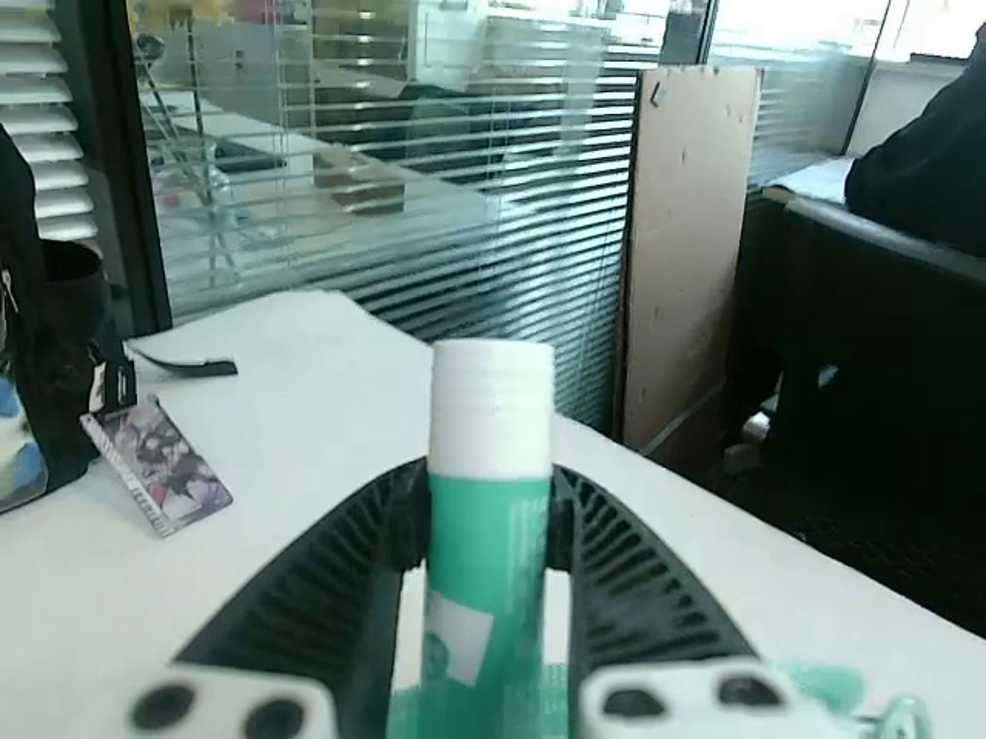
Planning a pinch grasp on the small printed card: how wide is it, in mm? 51
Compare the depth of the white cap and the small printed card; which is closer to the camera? white cap
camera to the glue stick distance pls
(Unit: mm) 123
